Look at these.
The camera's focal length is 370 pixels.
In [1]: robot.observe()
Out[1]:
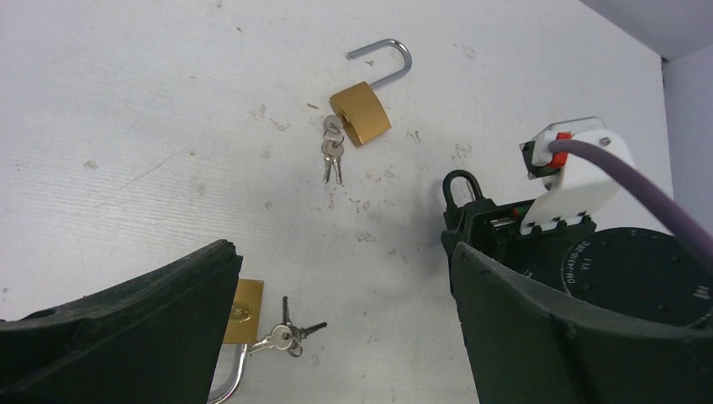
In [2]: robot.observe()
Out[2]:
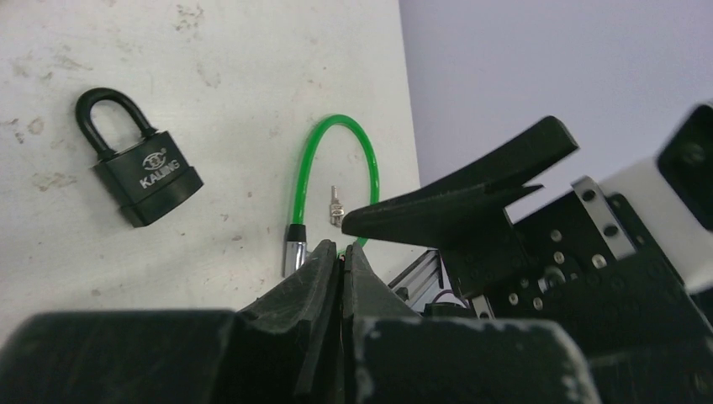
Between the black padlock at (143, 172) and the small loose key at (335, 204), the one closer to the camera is the black padlock.
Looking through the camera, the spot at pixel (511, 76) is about 27.8 inches away.
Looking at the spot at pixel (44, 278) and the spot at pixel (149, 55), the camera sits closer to the spot at pixel (44, 278).
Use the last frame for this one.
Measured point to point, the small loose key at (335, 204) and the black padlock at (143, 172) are 10.6 inches apart.
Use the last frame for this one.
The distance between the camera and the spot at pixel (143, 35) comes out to 10.5 inches.
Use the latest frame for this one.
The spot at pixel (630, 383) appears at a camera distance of 5.3 inches.
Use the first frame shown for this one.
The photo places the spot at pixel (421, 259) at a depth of 15.5 inches.
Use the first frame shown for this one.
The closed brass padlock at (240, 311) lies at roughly 11.4 inches from the camera.
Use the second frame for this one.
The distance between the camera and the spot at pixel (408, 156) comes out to 28.4 inches.
